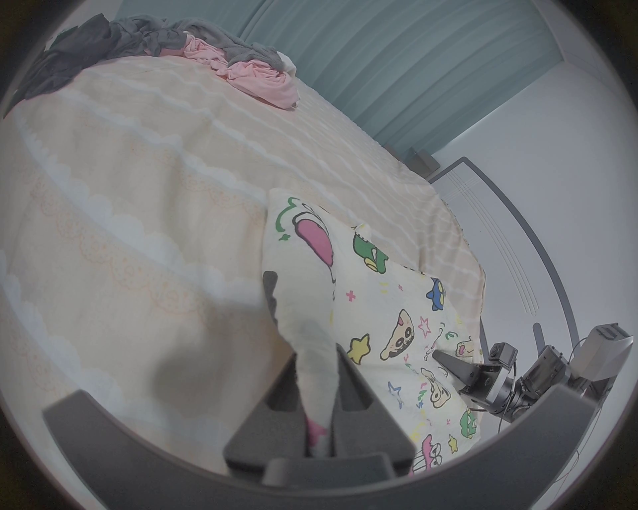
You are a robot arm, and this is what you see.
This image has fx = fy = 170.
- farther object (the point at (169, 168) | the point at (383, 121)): the point at (383, 121)
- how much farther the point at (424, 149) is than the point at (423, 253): 89.6 centimeters
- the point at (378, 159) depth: 62.0 centimeters
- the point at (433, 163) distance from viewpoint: 112.7 centimeters
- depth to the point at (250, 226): 11.9 centimeters
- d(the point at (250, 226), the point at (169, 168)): 8.0 centimeters
